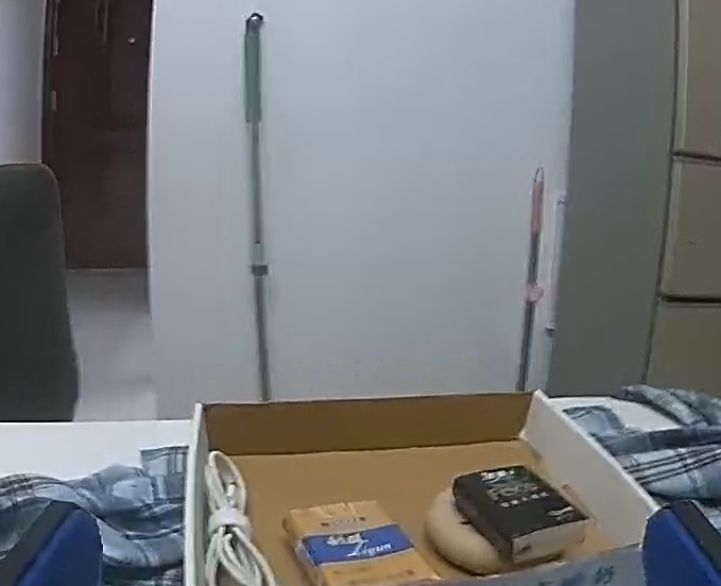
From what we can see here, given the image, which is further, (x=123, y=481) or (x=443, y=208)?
(x=443, y=208)

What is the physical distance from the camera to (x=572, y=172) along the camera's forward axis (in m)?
1.429

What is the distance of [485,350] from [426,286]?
226 millimetres

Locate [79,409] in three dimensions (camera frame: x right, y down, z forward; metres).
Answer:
(-1.019, 0.413, 2.183)

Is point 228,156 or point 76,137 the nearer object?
point 228,156

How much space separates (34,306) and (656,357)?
1086 millimetres

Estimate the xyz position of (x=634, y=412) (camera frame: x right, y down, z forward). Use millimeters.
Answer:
(247, 107, 547)

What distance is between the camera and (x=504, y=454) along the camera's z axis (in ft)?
1.456

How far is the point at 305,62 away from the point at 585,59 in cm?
62.1

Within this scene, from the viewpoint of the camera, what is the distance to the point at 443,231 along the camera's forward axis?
1481 millimetres

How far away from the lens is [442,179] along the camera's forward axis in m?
1.449

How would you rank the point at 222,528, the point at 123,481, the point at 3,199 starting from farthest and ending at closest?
the point at 3,199
the point at 123,481
the point at 222,528

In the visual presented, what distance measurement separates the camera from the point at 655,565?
0.329ft

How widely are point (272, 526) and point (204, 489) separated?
0.044 meters

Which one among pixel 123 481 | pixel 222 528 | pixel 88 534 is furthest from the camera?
pixel 123 481

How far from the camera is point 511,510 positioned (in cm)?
31.8

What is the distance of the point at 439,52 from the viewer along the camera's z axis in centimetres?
137.7

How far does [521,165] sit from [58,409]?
1.124 m

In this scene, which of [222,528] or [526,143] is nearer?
[222,528]

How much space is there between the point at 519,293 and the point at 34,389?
43.00 inches

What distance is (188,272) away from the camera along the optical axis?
1.435m

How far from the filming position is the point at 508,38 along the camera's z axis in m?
1.384

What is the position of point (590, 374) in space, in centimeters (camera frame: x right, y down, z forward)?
(49.7, 17.3, 134.4)
